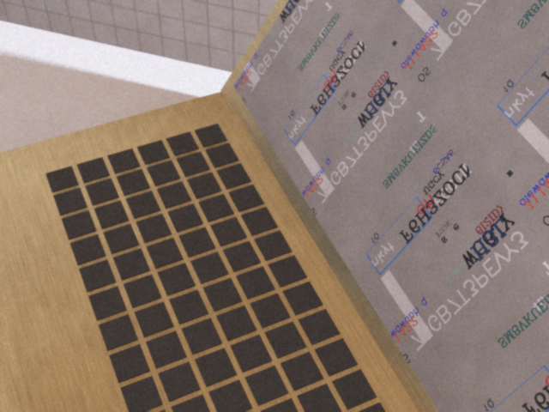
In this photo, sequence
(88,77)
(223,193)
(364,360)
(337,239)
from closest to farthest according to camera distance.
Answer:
(364,360), (337,239), (223,193), (88,77)

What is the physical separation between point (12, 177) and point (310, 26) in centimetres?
19.9

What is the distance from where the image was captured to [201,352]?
36.9 centimetres

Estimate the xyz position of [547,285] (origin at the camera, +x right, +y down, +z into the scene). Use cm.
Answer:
(11.5, 3.3, 31.1)

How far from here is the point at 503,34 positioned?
1.118ft

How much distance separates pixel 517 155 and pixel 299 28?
0.17m

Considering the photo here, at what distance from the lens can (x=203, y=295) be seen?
391mm

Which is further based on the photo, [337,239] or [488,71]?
[337,239]

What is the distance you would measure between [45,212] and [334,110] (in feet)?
0.57

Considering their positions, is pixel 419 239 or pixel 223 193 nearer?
pixel 419 239

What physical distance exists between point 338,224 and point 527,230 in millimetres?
112

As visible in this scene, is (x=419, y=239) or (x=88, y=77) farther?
(x=88, y=77)

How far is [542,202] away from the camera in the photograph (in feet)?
1.04

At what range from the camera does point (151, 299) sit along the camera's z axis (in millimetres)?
387

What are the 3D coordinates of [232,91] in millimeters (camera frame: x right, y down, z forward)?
(-27, -76, 487)

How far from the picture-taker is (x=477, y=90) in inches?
13.70

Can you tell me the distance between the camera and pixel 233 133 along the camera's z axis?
0.47 m

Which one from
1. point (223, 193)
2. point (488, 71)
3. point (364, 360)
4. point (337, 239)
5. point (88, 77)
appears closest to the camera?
point (488, 71)

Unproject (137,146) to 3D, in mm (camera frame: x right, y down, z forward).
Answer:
(-85, -37, 461)

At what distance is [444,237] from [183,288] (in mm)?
139

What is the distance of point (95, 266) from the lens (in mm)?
400

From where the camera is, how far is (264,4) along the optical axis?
0.81 m

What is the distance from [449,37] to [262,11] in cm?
48.1
